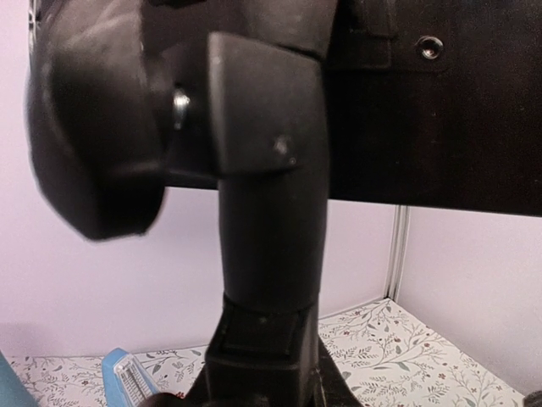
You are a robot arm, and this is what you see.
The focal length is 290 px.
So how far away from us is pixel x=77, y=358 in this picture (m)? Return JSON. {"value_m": 0.50}
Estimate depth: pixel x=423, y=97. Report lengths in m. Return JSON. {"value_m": 0.07}
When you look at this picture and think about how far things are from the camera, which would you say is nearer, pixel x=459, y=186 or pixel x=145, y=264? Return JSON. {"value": "pixel x=459, y=186"}
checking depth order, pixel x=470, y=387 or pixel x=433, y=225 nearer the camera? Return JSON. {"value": "pixel x=470, y=387"}
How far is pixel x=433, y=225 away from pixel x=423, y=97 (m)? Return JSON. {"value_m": 0.70}
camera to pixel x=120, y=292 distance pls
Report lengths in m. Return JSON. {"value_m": 0.53}
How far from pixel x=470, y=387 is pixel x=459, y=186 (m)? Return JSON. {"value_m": 0.61}
